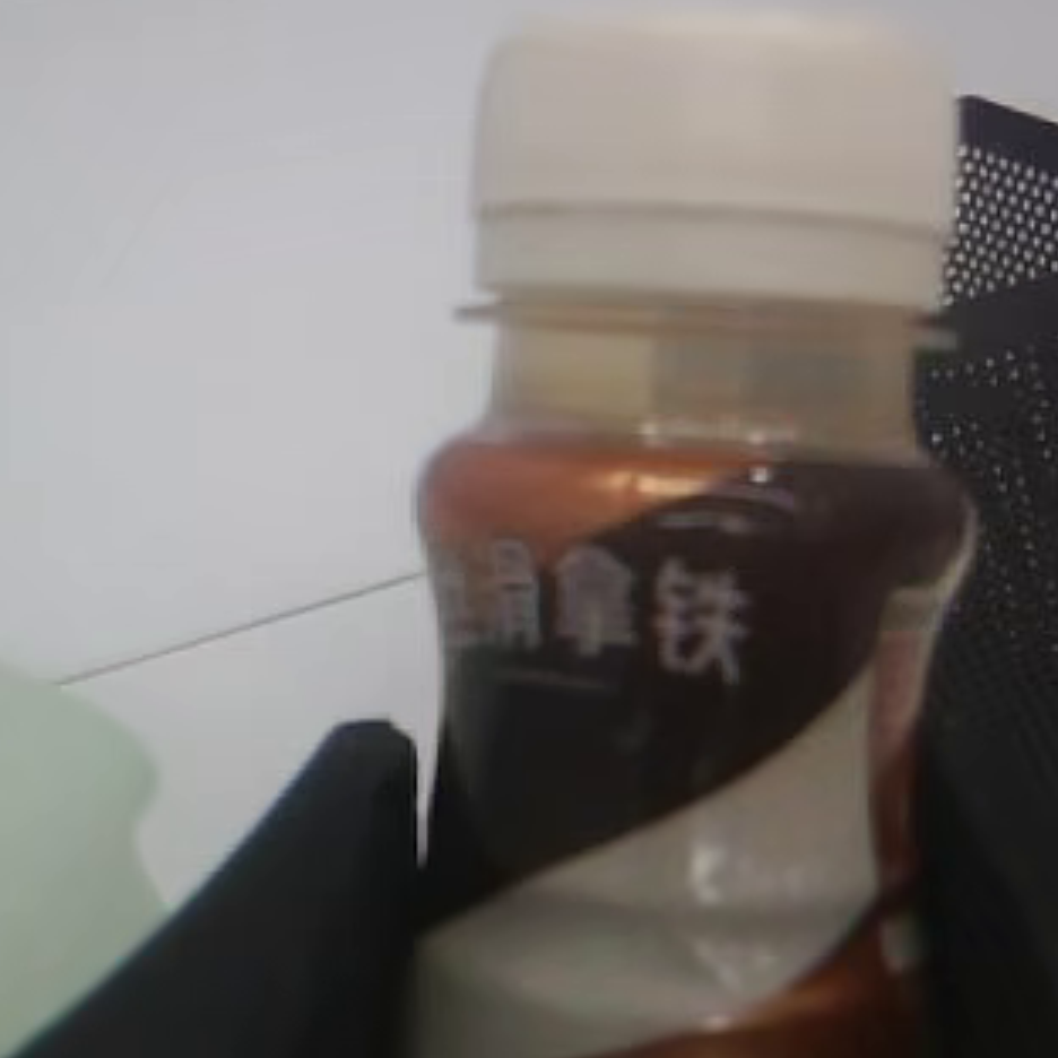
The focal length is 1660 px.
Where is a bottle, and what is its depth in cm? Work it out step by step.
Location: (693, 534)
Opposite edges: (445, 645), (923, 658)
Span in the image = sqrt((923 - 445)^2 + (658 - 645)^2) = 478 px
True span: about 2.8 cm
Distance from the camera = focal length * true span / span in the image = 1660 * 2.8 / 478 = 9.7 cm
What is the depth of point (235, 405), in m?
0.414
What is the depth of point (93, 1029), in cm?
8.1
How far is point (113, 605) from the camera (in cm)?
33.7
